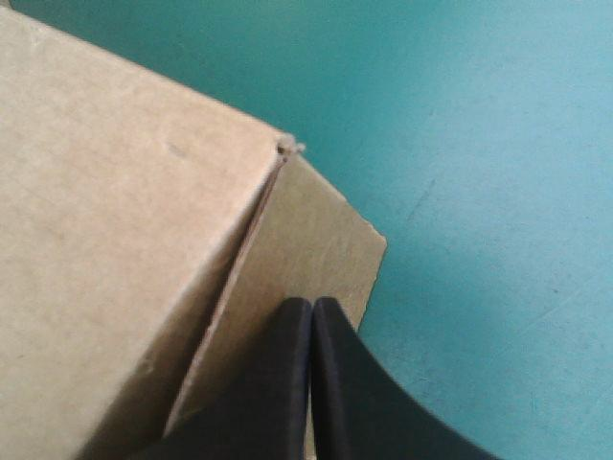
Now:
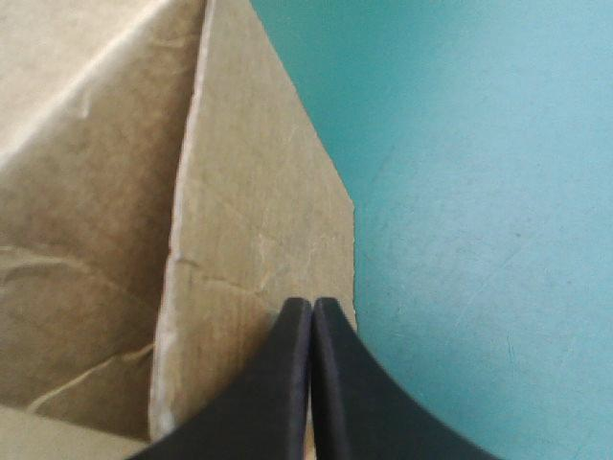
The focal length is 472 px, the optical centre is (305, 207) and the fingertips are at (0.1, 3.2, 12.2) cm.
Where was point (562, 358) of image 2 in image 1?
[583, 419]
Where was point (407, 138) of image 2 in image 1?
[449, 175]
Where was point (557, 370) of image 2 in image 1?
[577, 429]
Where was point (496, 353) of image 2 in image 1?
[519, 407]
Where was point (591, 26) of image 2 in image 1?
out of view
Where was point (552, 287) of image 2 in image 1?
[583, 349]
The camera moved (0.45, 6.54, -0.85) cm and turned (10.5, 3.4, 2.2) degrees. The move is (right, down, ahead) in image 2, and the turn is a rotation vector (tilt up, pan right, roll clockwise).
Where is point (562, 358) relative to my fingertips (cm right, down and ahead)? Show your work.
Same point in image 1: (583, 419)
Lens distortion: small
Corrected for the turn = (583, 419) rotated by (-10.5, -3.4, -2.2) degrees = (583, 512)
Disparity in y = 512 - 358 = 154 px
Pixels from centre = 512 - 207 = 305 px
Depth = (focal length · move down - pixels from centre · move ahead) / disparity = (472 · 6.54 - 305 · (-0.85)) / 154 = (3086.88 - (-259.25)) / 154 = 3346.13 / 154 = 21.7 cm
Right of the camera ≈ 11.6 cm
Down from the camera ≈ 6.9 cm
Offset = (right, down, depth) - fingertips = (11.6, 6.9, 21.7) - (0.1, 3.2, 12.2) = (11.5, 3.7, 9.5) cm
If I closed now, would that point be between the fingertips? no
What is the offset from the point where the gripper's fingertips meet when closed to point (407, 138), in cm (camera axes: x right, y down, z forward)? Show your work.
Same point in image 1: (449, 175)
Lens distortion: small
Corrected for the turn = (449, 175) rotated by (-10.5, -3.4, -2.2) degrees = (420, 257)
Disparity in y = 257 - 138 = 119 px
Pixels from centre = 257 - 207 = 50 px
Depth = (focal length · move down - pixels from centre · move ahead) / disparity = (472 · 6.54 - 50 · (-0.85)) / 119 = (3086.88 - (-42.5)) / 119 = 3129.38 / 119 = 26.3 cm
Right of the camera = (x - centre x) · depth / focal length = (407 - 305) · 26.3 / 472 = 5.7 cm
Down from the camera = (y - centre y) · depth / focal length = (138 - 207) · 26.3 / 472 = -3.8 cm
Offset = (right, down, depth) - fingertips = (5.7, -3.8, 26.3) - (0.1, 3.2, 12.2) = (5.6, -7.0, 14.1) cm
If I closed now, would that point be between the fingertips? no
